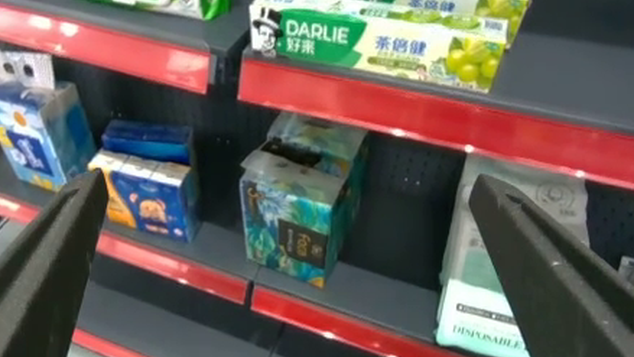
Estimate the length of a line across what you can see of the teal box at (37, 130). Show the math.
True size ≈ 14.1 cm
Endpoints: (3, 147), (82, 109)
Size in the image = sqrt((82 - 3)^2 + (147 - 109)^2) = 88 px
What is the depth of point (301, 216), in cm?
59.4
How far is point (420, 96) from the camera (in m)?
0.39
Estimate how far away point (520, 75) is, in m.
0.40
